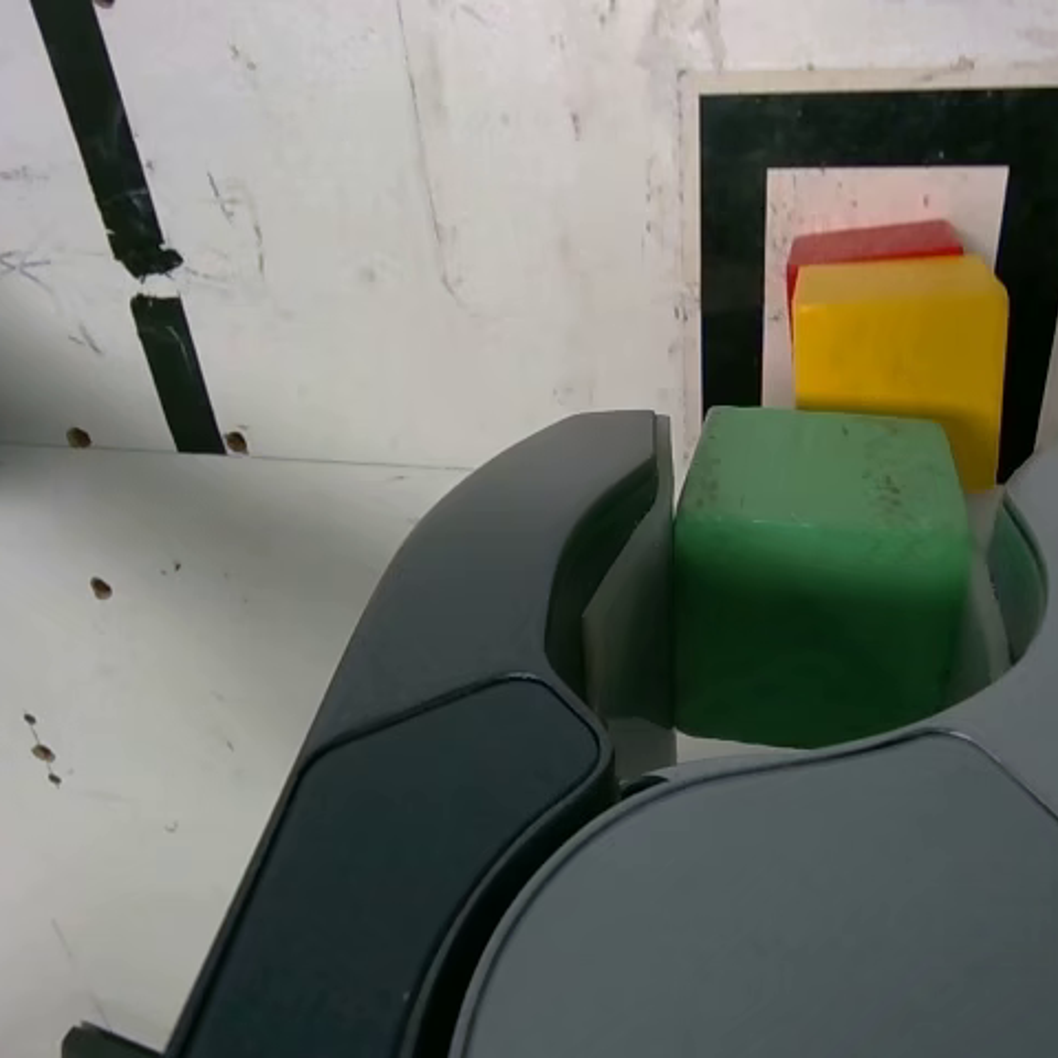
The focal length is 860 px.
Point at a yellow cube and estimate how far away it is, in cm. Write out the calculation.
Position in the image: (902, 353)
Endpoints: (794, 373), (1003, 373)
Span in the image = 1003 - 794 = 209 px
Physical span ≈ 3.8 cm
Distance from the camera = focal length * physical span / span in the image = 860 * 3.8 / 209 = 15.6 cm
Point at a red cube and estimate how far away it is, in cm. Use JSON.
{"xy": [869, 243], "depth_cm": 20.7}
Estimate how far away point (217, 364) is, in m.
0.29
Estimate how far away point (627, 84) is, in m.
0.22
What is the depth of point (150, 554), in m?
0.33
